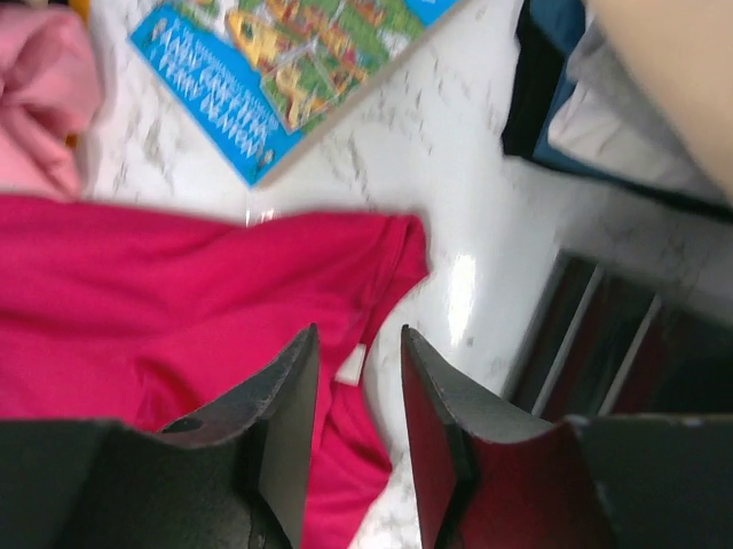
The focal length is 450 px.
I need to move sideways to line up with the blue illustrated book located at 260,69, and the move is 6.2 cm left.
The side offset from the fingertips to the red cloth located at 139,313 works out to 17.3 cm left.
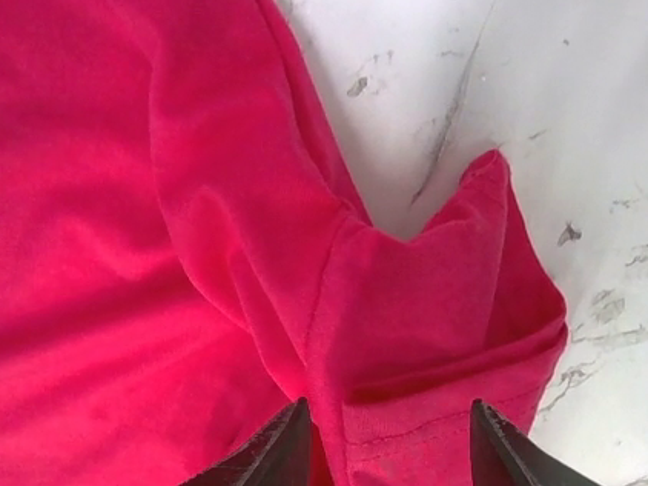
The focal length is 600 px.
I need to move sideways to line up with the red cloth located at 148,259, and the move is 8.0 cm left.
